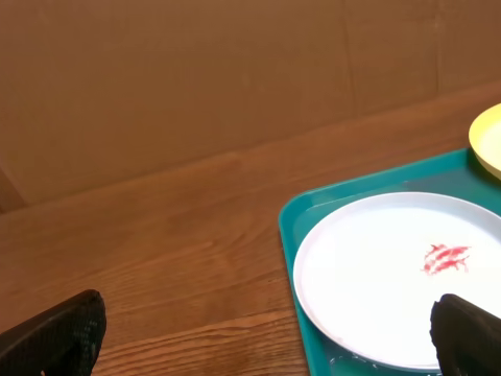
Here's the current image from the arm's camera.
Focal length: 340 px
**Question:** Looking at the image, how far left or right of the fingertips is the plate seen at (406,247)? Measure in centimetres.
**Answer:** 12.6 centimetres to the right, roughly.

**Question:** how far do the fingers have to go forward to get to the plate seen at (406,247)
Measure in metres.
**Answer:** That'd be 0.185 metres.

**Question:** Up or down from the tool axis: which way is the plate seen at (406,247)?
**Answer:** Shift down.

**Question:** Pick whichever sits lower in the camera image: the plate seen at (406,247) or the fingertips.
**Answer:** In the camera image, the fingertips appear lower than the plate seen at (406,247).

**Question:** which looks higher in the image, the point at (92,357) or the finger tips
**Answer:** In the image, the finger tips appear higher than the point at (92,357).

